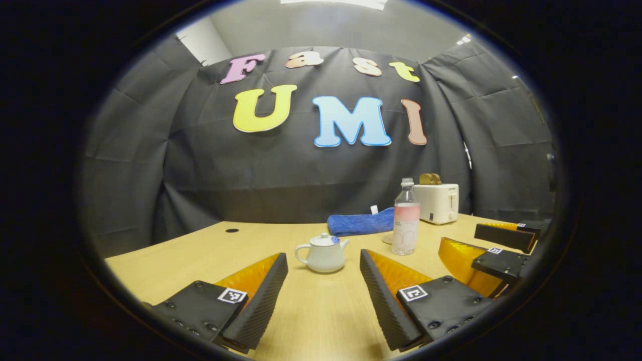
<question>Is the separation between the surface at (280, 203) and the camera under 30 cm? (Y/N)</question>
<answer>N</answer>
<question>Q: distance between the surface at (307, 130) and the surface at (308, 196)? Answer in centimetres.</question>
<answer>~35.0 cm</answer>
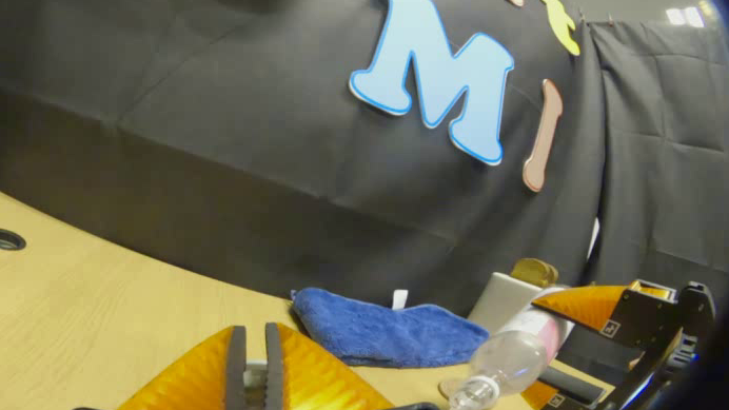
<question>Is the separation between the surface at (43, 388) and the camera under 5 cm? (Y/N)</question>
<answer>N</answer>
<question>Q: distance between the surface at (138, 181) and the surface at (219, 309)? Answer in centimetres.</question>
<answer>~23.0 cm</answer>
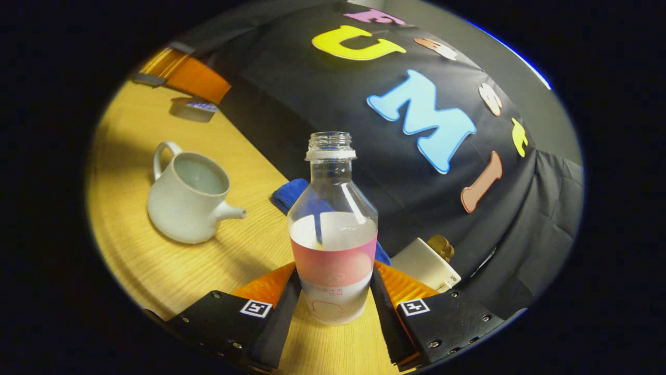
<question>Is the separation between the surface at (238, 199) and the camera under 50 cm? (Y/N)</question>
<answer>Y</answer>
<question>Q: distance between the surface at (322, 205) and the surface at (388, 240)? Answer in centimetres.</question>
<answer>~48.8 cm</answer>
